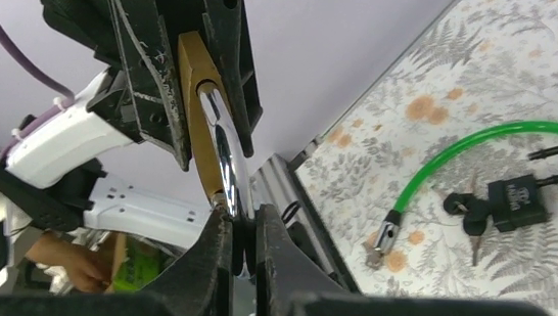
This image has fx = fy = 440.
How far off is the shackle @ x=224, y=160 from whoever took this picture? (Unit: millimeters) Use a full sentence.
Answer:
In this image, the depth of the shackle @ x=224, y=160 is roughly 146 mm.
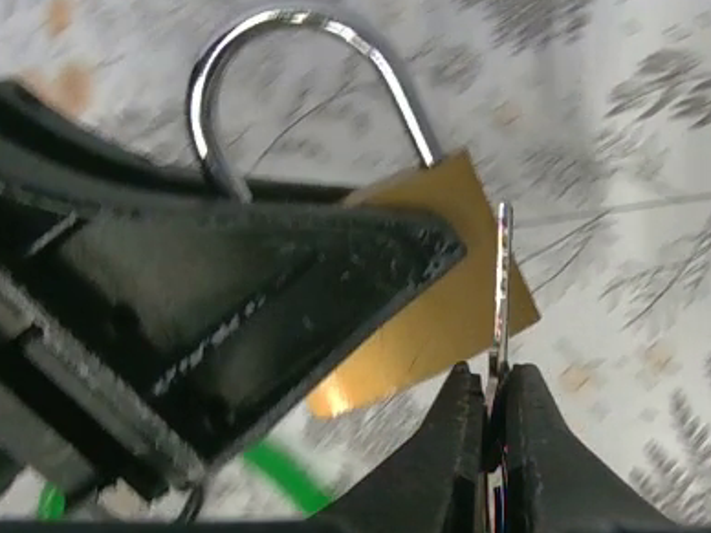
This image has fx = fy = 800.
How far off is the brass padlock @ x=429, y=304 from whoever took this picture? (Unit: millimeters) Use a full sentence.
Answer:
In this image, the depth of the brass padlock @ x=429, y=304 is roughly 201 mm.
